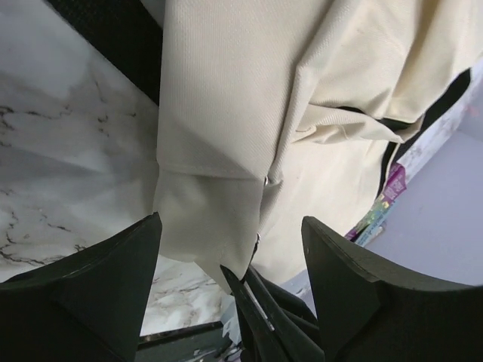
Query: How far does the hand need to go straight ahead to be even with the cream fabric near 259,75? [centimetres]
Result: 3
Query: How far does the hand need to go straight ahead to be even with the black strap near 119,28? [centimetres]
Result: 4
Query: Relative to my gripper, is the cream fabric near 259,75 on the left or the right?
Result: right
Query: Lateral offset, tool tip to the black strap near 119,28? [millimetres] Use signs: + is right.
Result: -41
